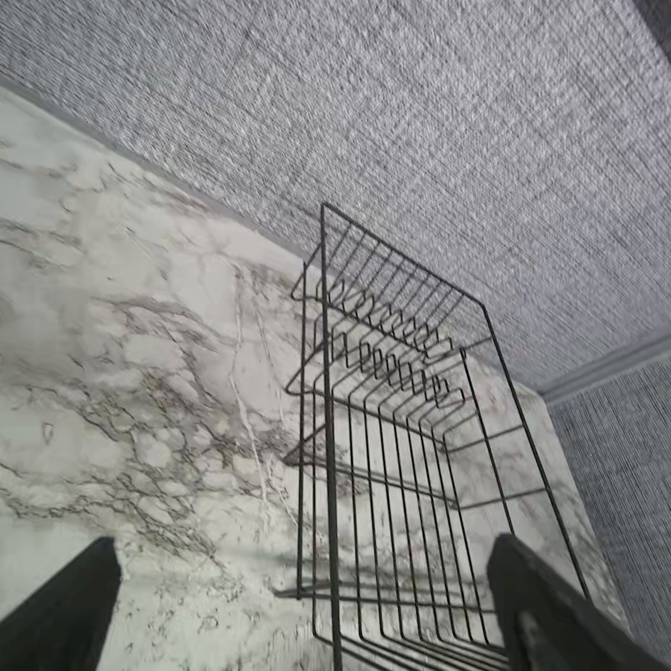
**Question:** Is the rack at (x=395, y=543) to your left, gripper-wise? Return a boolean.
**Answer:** False

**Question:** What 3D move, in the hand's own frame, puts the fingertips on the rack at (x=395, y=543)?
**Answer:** 11.0 cm right, 29.3 cm down and 21.9 cm forward

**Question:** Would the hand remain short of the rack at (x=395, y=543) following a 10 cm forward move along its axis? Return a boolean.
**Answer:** True

